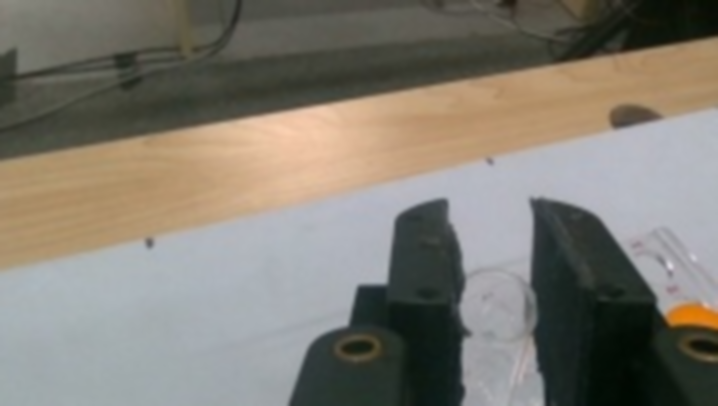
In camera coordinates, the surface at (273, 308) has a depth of 30 centimetres.
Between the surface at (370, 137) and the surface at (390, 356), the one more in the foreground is the surface at (390, 356).
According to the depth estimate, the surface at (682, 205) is 36 centimetres from the camera.
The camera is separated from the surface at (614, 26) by 150 centimetres.
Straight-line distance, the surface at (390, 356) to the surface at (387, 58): 165 centimetres.
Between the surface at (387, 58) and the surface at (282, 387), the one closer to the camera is the surface at (282, 387).
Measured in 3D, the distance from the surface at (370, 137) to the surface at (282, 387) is 20 centimetres.
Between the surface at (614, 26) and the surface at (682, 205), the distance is 129 centimetres.
